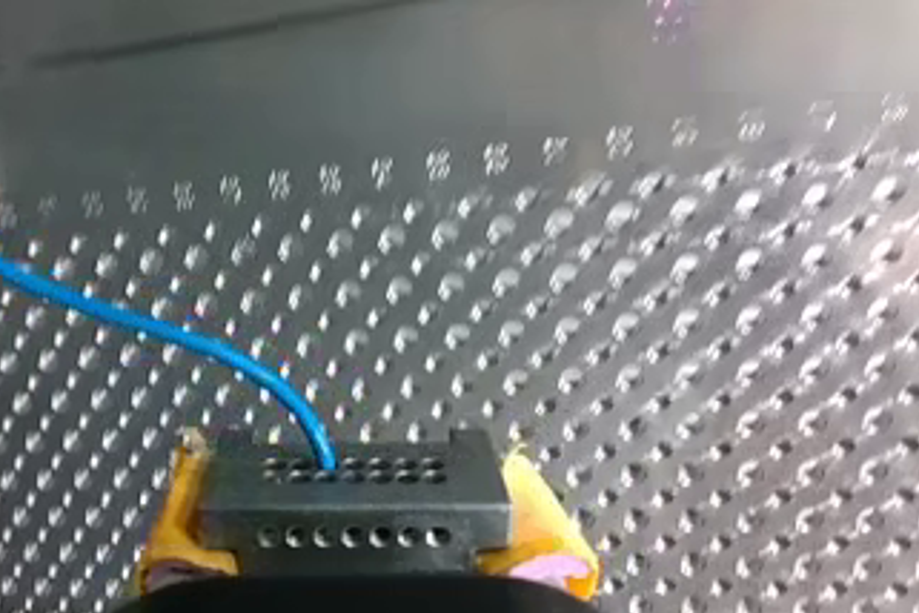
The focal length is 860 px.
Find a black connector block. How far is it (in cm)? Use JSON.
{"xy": [359, 496], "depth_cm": 11.1}
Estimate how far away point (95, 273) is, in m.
0.35
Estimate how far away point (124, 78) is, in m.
0.32
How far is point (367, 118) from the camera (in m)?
0.30
